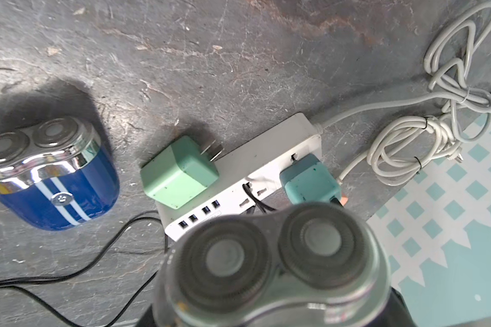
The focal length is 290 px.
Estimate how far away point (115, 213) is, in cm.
23.6
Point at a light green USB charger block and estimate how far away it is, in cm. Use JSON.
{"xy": [179, 172], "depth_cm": 20.7}
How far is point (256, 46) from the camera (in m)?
0.20
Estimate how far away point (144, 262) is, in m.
0.30
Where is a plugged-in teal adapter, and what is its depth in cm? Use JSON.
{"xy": [309, 184], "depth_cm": 25.5}
